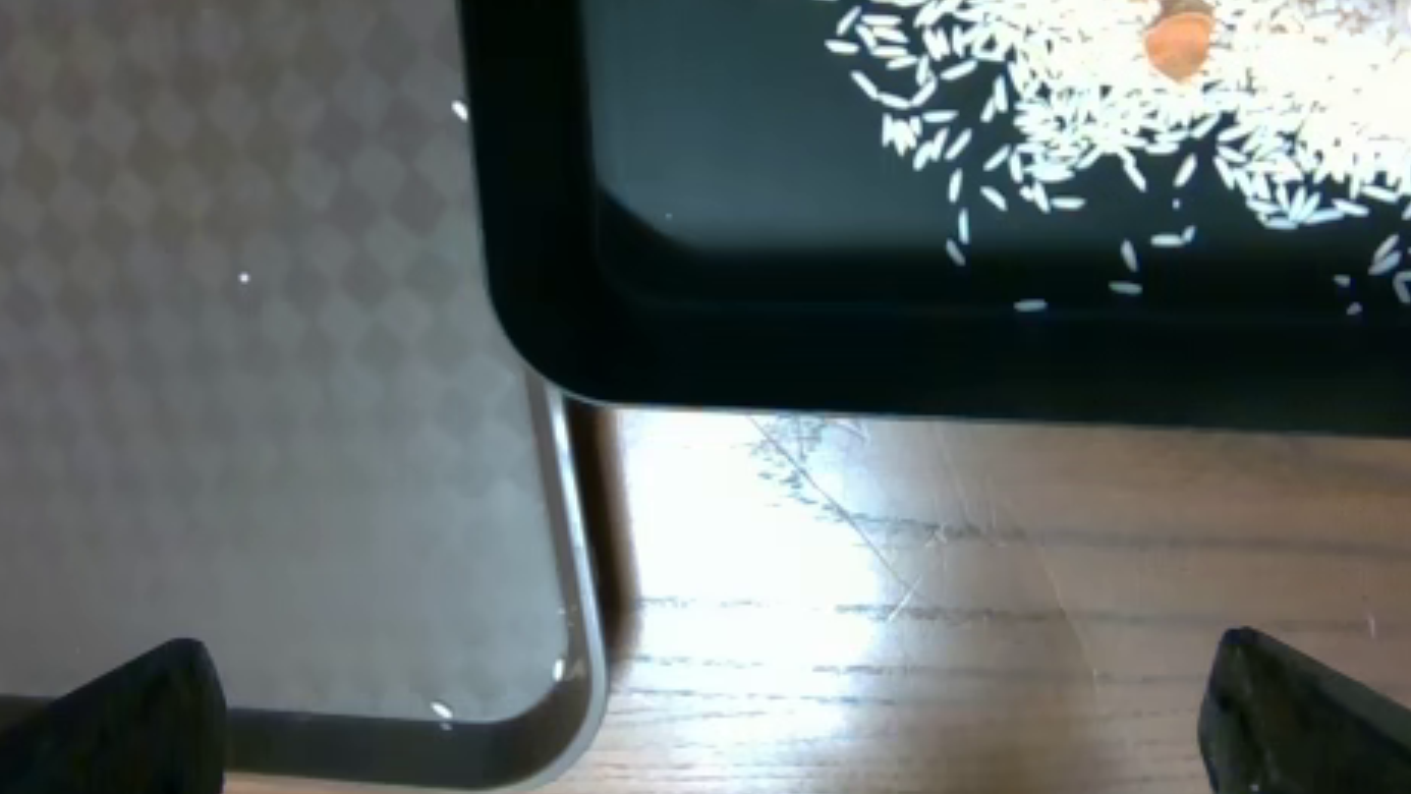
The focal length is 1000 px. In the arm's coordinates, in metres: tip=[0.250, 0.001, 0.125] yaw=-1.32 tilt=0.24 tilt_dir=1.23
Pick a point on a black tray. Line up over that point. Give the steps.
Black tray: at (719, 270)
Spot straight below the gripper: (811, 363)
Error right in the image: about -0.024 m
Error up in the image: about 0.014 m
Image right, in the arm's axes = (cos(yaw), sin(yaw)) = (cos(-1.32), sin(-1.32)) = (0.248, -0.969)
Image up, in the arm's axes = (-sin(yaw), cos(yaw)) = (0.969, 0.248)
Move = error right * image right + error up * image up = -0.024 * (0.248, -0.969) + 0.014 * (0.969, 0.248) = (0.008, 0.027) m
New position = tip + move = (0.250, 0.001) + (0.008, 0.027) = (0.258, 0.028) m
Length of the move = sqrt(0.008^2 + 0.027^2) = 0.028 m
Lined up already (within 0.02 m)? 0.028 >= 0.02, so no
